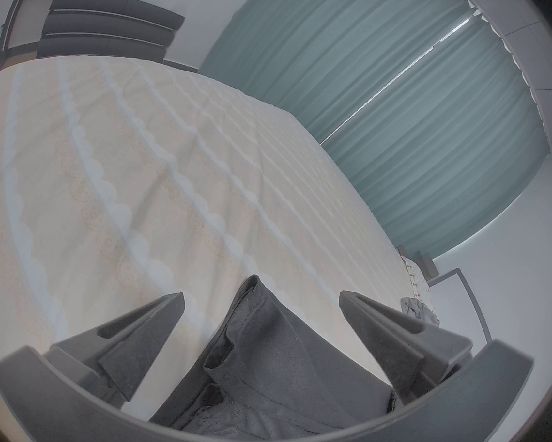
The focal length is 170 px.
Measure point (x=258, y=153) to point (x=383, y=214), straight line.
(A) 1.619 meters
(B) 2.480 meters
(A)
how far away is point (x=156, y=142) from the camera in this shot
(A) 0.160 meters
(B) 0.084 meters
(A)
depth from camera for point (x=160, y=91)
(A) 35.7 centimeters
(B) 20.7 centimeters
(B)
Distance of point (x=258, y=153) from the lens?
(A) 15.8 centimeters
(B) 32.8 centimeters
(B)
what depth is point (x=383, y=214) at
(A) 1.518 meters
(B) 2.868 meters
(A)
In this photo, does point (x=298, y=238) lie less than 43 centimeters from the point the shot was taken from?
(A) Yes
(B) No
(A)
